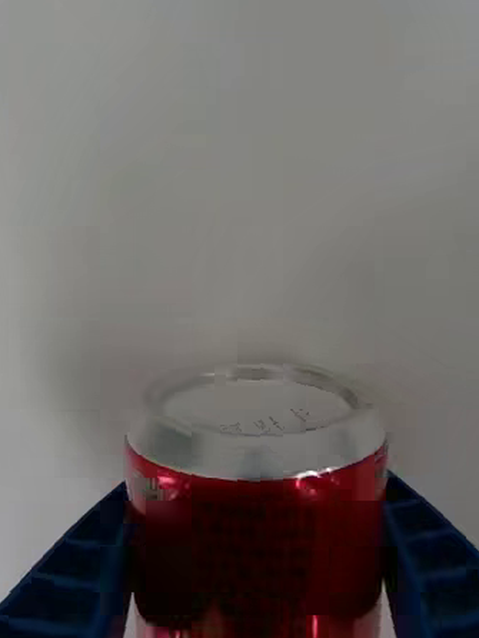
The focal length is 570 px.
Distance of the can near [253, 574] from the lens, in centimeters? A rough figure will do. Use a full sentence. The picture puts the can near [253, 574] at a depth of 10 cm.
Can you tell if pixel [392, 249] is more than 6 cm away from the camera? yes
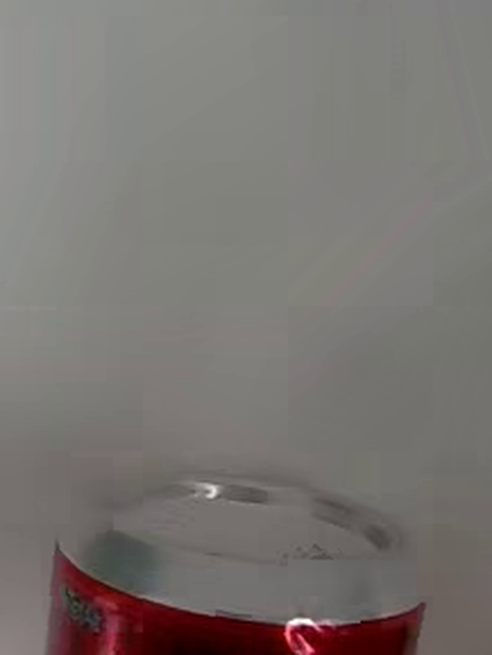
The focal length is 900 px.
Distance of pixel [200, 128] from the lens, in centimeters? A rough figure will do. Use a full sentence. The picture puts pixel [200, 128] at a depth of 15 cm.
Can you tell if pixel [153, 413] is more than 25 cm away from the camera? no
